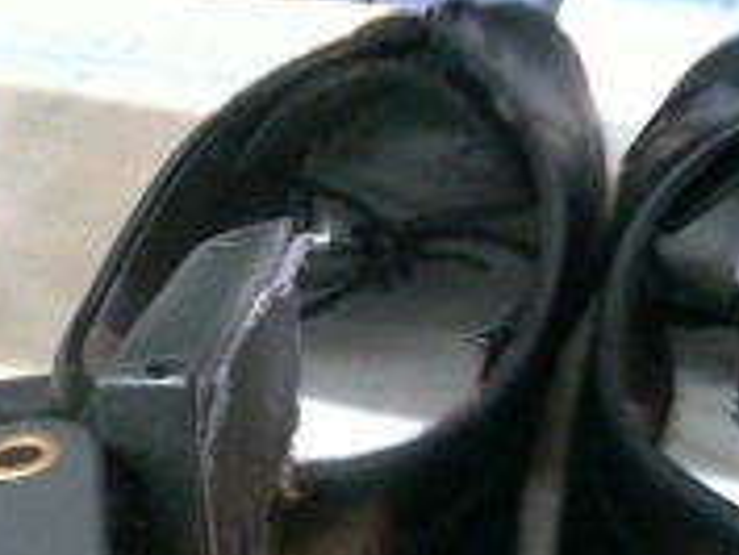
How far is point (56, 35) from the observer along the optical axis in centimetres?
41.1

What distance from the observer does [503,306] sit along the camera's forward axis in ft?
0.886

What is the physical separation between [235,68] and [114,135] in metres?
0.061

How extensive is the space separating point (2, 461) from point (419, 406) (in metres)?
0.184

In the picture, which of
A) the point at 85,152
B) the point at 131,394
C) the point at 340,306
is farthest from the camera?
the point at 85,152

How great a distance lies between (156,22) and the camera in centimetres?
41.4

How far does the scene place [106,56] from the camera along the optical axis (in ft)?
1.299

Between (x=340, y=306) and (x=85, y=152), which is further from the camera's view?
(x=85, y=152)

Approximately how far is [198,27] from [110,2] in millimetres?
53

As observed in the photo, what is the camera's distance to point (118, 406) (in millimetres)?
72

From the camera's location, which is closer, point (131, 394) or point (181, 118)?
point (131, 394)

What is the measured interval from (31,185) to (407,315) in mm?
151

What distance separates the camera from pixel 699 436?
23.1 cm

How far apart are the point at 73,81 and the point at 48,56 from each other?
0.028m

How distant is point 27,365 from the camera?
0.875 feet

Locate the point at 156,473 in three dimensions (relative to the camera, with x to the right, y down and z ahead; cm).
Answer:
(-1.7, 1.5, 7.3)

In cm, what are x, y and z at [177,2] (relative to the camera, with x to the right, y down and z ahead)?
(-8.9, -12.9, 42.9)

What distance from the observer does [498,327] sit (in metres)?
0.262

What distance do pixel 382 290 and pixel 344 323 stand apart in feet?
0.052

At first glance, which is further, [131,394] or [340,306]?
[340,306]

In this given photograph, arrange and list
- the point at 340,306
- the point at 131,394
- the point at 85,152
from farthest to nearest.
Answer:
the point at 85,152 → the point at 340,306 → the point at 131,394

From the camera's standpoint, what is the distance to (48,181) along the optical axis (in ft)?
1.088

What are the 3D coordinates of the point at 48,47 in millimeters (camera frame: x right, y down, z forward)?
(-139, -100, 403)
